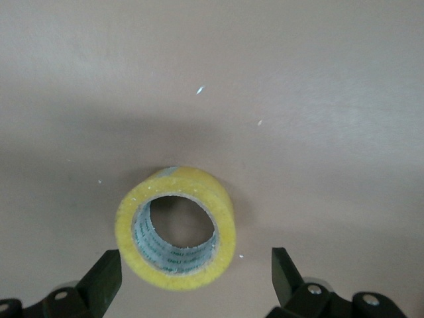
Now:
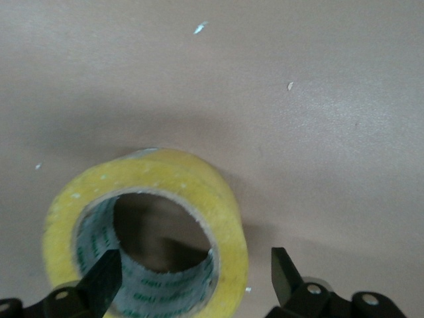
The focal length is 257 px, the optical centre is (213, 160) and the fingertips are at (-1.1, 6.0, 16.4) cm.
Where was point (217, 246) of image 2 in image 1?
[217, 225]
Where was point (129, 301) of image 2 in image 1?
[165, 262]
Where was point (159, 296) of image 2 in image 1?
[183, 260]
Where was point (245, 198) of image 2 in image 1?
[235, 195]
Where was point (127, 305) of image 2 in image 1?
[164, 264]
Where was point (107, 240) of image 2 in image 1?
[148, 227]
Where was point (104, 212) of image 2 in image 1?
[145, 208]
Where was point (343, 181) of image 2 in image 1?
[298, 182]
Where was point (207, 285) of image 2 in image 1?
[213, 250]
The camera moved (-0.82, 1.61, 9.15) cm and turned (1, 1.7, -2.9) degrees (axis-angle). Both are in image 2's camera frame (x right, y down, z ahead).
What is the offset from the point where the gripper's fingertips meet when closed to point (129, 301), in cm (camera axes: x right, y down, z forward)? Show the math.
In image 1: (165, 262)
Lens distortion: small
Without the rotation = (165, 262) rotated by (-1, -1.7, 2.9) degrees = (151, 265)
Parallax in y = 265 - 301 = -36 px
Pixels from centre = 265 - 160 = 105 px
Depth = (focal length * move down - pixels from centre * move ahead) / parallax = (257 * 1.61 - 105 * 9.15) / (-36) = (413.77 - 960.75) / (-36) = -546.98 / (-36) = 15.2 cm
Right of the camera = (x - centre x) * depth / focal length = (129 - 213) * 15.2 / 257 = -5.0 cm
Down from the camera = (y - centre y) * depth / focal length = (301 - 160) * 15.2 / 257 = 8.3 cm
Offset = (right, down, depth) - fingertips = (-5.0, 8.3, 15.2) - (-1.1, 6.0, 16.4) = (-3.9, 2.3, -1.2) cm
Between the fingers? no
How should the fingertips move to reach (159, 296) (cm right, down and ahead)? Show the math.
In image 1: (183, 260)
Lens distortion: small
Without the rotation = (183, 260) rotated by (-1, -1.7, 2.9) degrees = (170, 264)
Parallax in y = 264 - 296 = -32 px
Pixels from centre = 264 - 160 = 104 px
Depth = (focal length * move down - pixels from centre * move ahead) / parallax = (257 * 1.61 - 104 * 9.15) / (-32) = (413.77 - 951.6) / (-32) = -537.83 / (-32) = 16.8 cm
Right of the camera = (x - centre x) * depth / focal length = (159 - 213) * 16.8 / 257 = -3.5 cm
Down from the camera = (y - centre y) * depth / focal length = (296 - 160) * 16.8 / 257 = 8.9 cm
Offset = (right, down, depth) - fingertips = (-3.5, 8.9, 16.8) - (-1.1, 6.0, 16.4) = (-2.4, 2.9, 0.4) cm
Between the fingers? no
